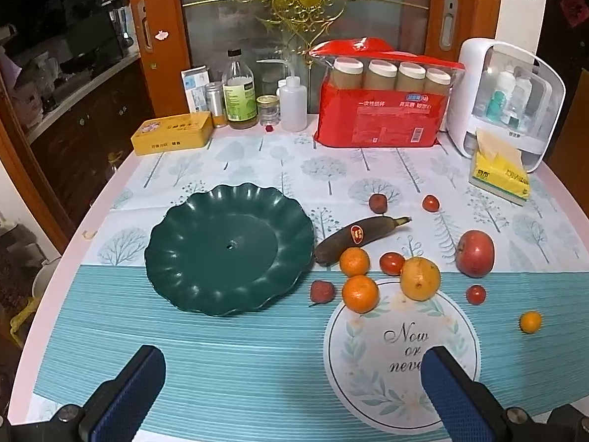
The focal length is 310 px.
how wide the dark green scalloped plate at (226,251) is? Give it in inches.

9.5

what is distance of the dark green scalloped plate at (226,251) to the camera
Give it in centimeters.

42.9

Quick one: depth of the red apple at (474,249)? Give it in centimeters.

36.0

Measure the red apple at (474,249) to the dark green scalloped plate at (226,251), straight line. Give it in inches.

13.7

